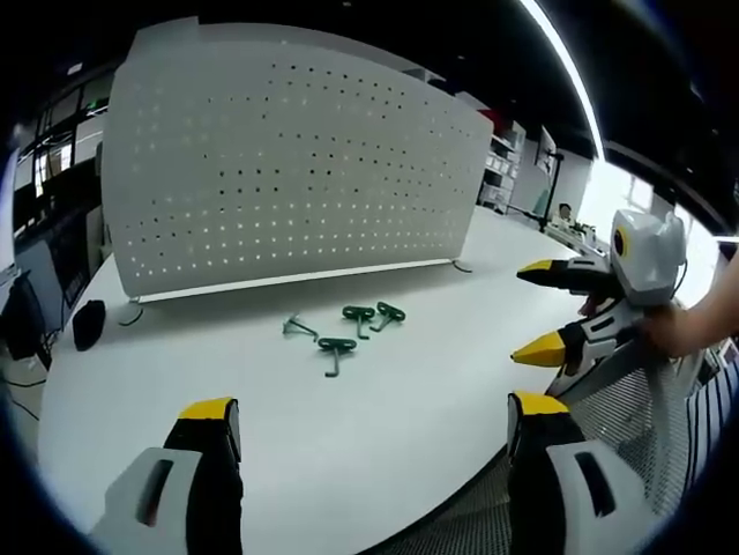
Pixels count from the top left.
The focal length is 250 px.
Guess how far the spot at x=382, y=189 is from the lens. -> approx. 15.4 in
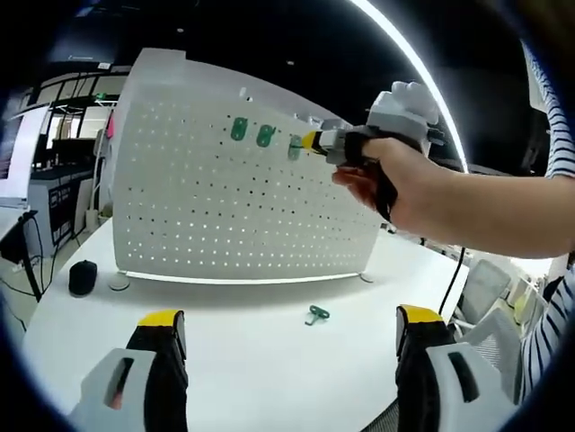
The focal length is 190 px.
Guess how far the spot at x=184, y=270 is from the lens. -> approx. 13.2 in
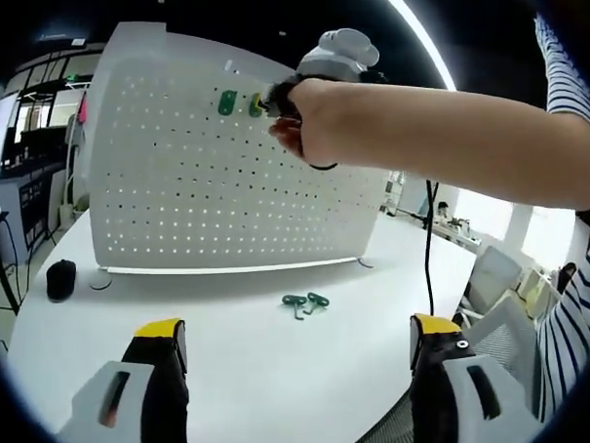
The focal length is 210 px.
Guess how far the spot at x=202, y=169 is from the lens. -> approx. 12.1 in
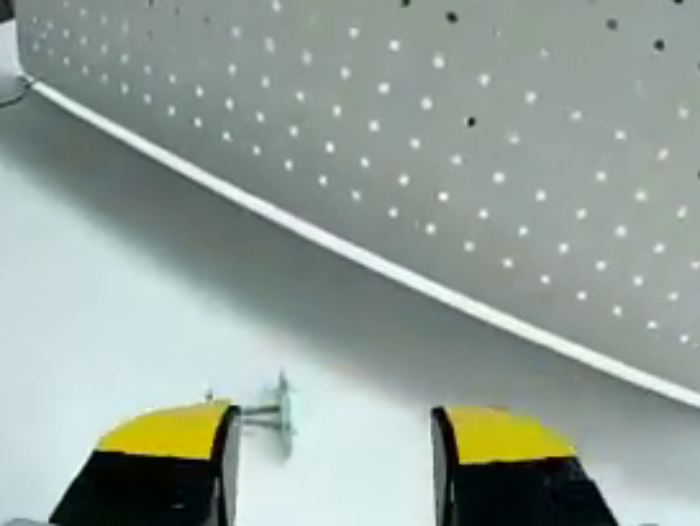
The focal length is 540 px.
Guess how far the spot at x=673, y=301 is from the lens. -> approx. 11.3 in
